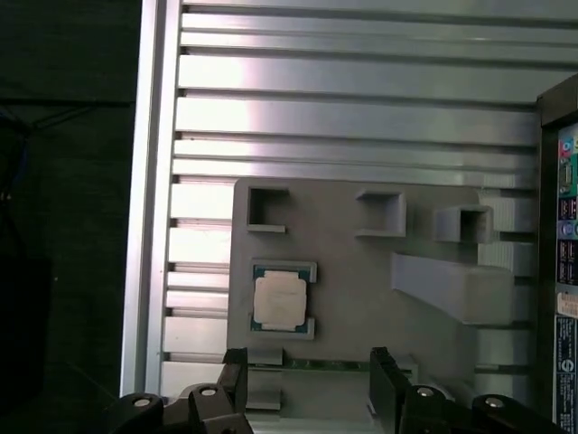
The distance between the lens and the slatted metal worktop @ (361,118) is 32.8 centimeters.
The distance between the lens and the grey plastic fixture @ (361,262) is 31.5 centimeters.
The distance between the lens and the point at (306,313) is 31.3 centimeters.
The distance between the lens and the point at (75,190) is 118.3 centimeters.
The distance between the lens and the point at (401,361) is 29.9 centimeters.
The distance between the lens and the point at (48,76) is 121.3 centimeters.
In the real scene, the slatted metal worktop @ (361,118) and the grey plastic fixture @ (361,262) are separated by 13.0 centimeters, point to point.
